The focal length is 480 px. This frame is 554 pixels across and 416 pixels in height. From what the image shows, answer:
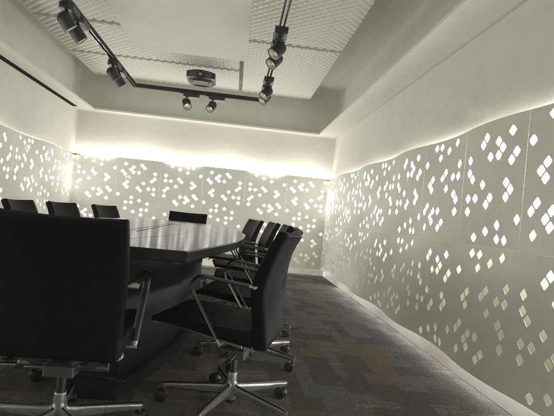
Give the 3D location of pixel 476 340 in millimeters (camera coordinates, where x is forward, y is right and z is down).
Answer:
(2441, 1017, 673)

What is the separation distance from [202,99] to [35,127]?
2.33 meters

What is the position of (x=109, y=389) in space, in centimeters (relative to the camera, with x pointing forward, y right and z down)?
(195, -68, 74)

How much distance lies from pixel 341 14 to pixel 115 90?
160 inches

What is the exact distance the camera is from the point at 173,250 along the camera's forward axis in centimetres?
169

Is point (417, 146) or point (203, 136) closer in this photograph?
point (417, 146)

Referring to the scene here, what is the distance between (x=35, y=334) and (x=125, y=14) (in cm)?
272

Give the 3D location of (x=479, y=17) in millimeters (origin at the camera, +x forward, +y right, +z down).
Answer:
(2674, 1129, -1060)

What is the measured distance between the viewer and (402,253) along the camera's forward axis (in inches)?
145

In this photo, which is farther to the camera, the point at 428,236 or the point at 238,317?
the point at 428,236

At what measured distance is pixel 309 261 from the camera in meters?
6.89

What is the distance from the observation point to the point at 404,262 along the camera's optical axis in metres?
3.61

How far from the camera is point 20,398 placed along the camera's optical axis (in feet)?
6.20

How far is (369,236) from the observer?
180 inches

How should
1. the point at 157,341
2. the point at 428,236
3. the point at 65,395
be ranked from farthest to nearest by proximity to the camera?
the point at 428,236, the point at 157,341, the point at 65,395

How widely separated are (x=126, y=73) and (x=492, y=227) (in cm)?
370

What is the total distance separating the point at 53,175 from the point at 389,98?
13.6ft

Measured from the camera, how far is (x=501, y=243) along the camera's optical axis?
2351 millimetres

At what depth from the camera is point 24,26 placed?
16.2 feet

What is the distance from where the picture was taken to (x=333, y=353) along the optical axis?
2.96 meters

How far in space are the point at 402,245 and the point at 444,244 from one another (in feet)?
2.68

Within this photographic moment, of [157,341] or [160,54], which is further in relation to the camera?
[160,54]

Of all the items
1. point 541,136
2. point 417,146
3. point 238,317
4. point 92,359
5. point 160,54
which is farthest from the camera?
point 160,54
